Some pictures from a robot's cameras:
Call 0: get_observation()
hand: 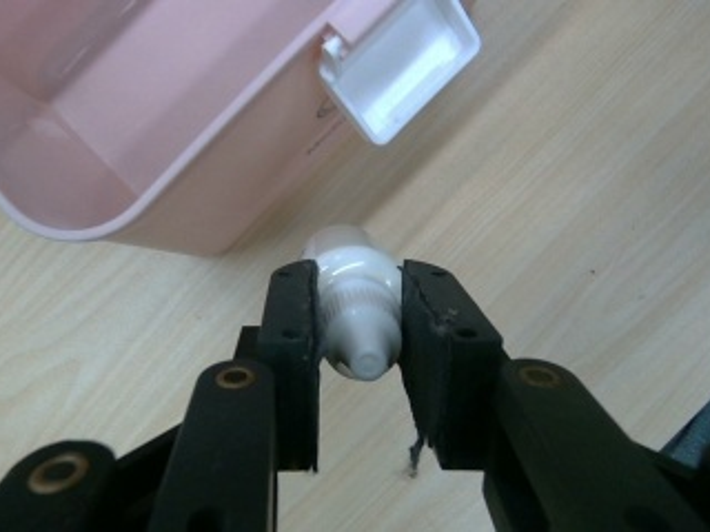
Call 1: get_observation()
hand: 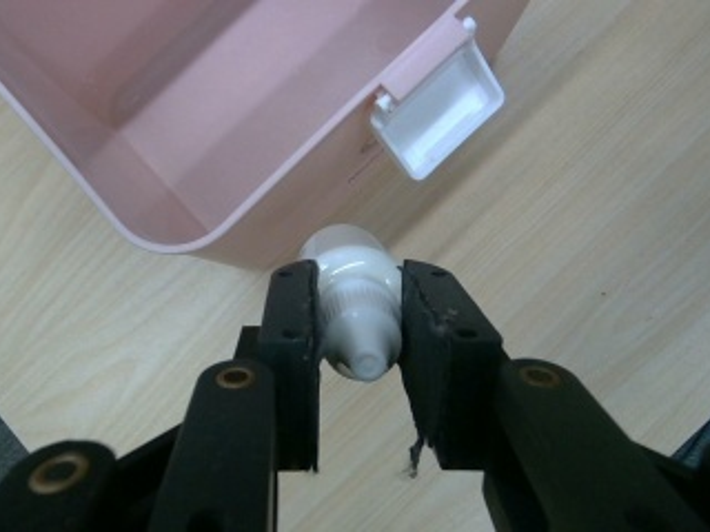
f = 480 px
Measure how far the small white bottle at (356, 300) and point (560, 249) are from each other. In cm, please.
21.7 cm
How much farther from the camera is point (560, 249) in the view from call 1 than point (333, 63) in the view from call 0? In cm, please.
15.1 cm
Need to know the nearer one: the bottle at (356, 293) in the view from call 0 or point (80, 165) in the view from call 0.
the bottle at (356, 293) in the view from call 0
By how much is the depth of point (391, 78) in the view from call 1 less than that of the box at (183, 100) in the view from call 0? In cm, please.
9.4 cm
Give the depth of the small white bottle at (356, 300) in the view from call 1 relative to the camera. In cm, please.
9.5 cm
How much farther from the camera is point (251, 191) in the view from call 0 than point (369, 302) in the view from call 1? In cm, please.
9.9 cm
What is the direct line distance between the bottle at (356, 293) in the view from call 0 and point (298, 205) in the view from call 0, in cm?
15.9 cm
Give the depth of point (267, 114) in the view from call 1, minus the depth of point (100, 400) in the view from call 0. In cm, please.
4.1 cm
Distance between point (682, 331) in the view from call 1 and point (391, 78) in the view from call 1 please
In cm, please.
22.8 cm
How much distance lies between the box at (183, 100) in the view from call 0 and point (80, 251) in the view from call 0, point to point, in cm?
9.6 cm
